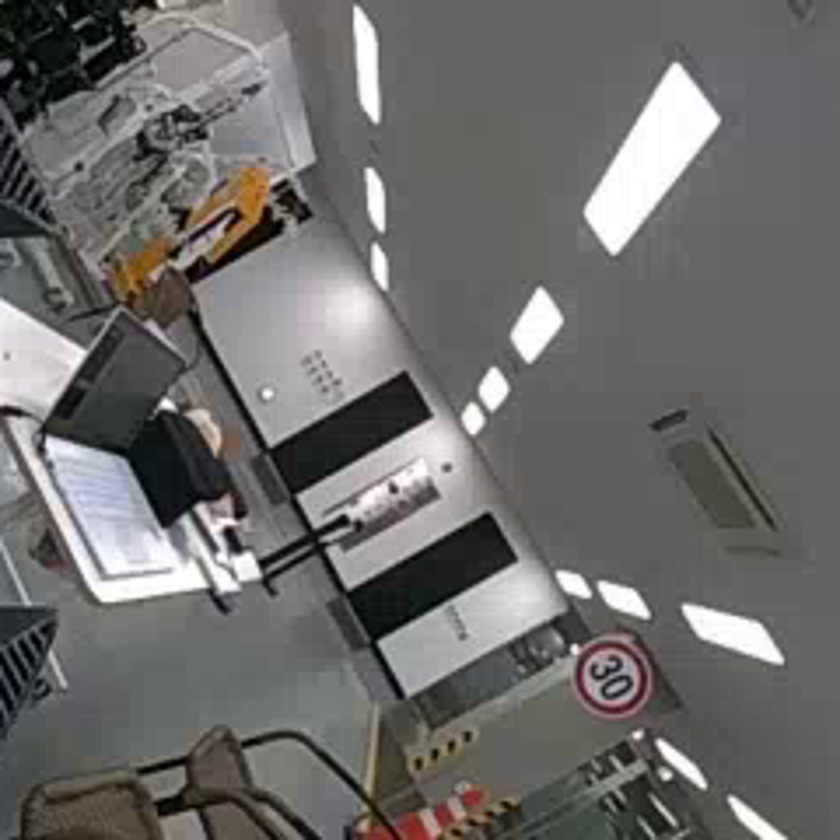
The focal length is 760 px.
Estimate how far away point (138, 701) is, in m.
2.811
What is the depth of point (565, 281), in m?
4.647
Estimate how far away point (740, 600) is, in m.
4.649
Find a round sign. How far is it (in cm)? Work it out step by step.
Pixel: (614, 666)
Opposite edges: (614, 638), (614, 719)
Span in pixels = 719 - 638 = 81 px
Actual span ~ 47.2 cm
Distance = focal length * actual span / span in pixels = 760 * 47.2 / 81 = 442.9 cm
